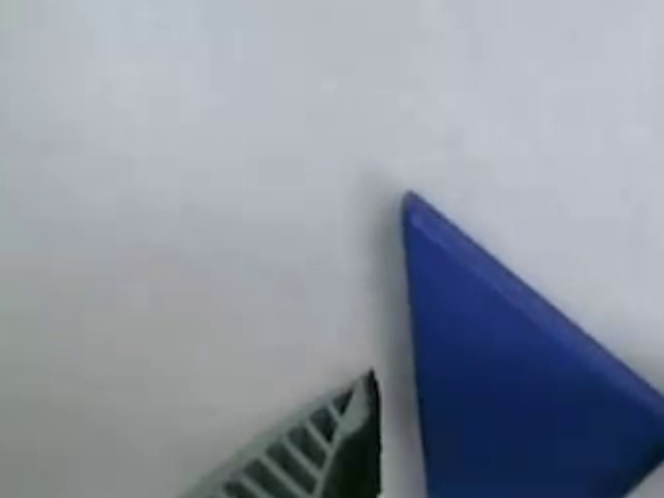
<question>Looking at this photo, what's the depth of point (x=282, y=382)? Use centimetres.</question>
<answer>11.9</answer>
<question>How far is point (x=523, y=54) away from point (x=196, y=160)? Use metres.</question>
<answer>0.041</answer>
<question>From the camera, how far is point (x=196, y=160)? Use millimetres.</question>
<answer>111</answer>
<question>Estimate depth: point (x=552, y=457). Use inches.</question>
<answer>4.3</answer>
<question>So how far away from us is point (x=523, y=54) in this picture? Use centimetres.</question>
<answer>10.0</answer>
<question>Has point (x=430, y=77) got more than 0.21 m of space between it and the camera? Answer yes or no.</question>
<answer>No</answer>
